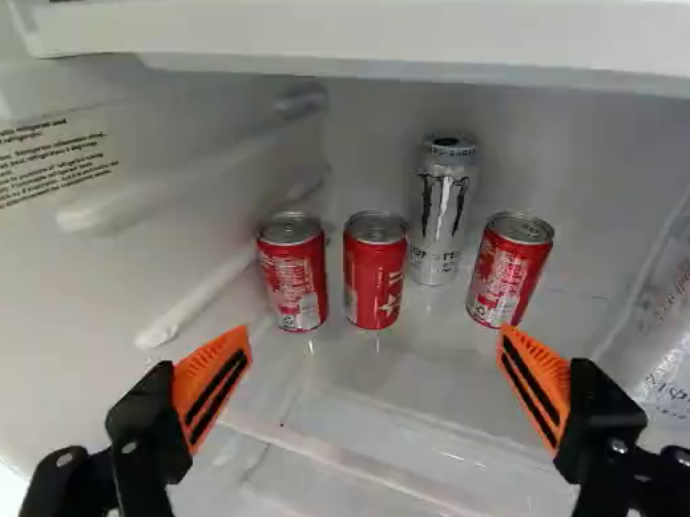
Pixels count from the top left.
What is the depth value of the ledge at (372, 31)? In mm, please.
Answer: 83 millimeters.
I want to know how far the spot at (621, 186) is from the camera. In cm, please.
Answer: Around 29.0 centimeters.
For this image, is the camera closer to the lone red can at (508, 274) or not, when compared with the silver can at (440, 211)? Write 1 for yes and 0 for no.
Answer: 1
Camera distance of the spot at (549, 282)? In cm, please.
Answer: It's about 36.1 centimeters away.
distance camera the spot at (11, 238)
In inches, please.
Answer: The camera is 5.5 inches from the spot at (11, 238).
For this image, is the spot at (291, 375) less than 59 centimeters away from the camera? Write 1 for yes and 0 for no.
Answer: 1
